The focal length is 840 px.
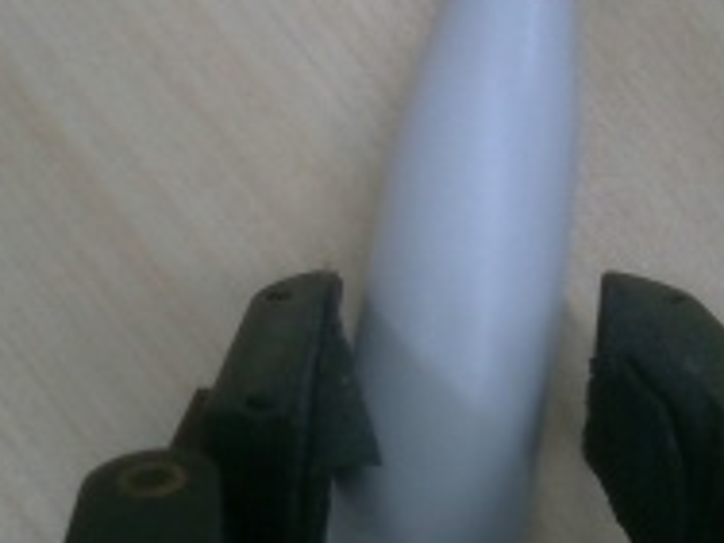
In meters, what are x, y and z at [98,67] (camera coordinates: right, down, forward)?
(-0.037, -0.029, 0.120)

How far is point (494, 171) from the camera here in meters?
0.106

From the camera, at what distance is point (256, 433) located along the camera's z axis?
69mm

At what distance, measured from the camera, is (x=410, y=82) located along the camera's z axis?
0.395ft

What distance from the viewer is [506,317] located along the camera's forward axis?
3.84 inches

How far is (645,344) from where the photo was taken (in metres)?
0.083

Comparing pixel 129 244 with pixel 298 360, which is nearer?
pixel 298 360

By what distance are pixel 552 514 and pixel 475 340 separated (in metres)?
0.038

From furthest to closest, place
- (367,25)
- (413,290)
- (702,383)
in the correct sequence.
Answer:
(367,25), (413,290), (702,383)

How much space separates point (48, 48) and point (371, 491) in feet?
0.255

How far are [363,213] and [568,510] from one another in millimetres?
52

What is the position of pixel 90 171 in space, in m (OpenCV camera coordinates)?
(-0.038, -0.014, 0.120)

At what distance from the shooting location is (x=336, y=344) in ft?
0.290

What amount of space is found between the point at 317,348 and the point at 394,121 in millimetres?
49

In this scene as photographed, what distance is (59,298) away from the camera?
0.391 feet

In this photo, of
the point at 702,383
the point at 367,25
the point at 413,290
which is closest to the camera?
the point at 702,383

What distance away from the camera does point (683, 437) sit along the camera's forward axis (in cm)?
7.3

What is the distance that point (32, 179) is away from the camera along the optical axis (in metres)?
0.120

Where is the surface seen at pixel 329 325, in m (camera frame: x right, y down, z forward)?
(-0.003, 0.006, 0.088)

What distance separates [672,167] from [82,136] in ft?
0.278

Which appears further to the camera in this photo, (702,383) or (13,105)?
(13,105)
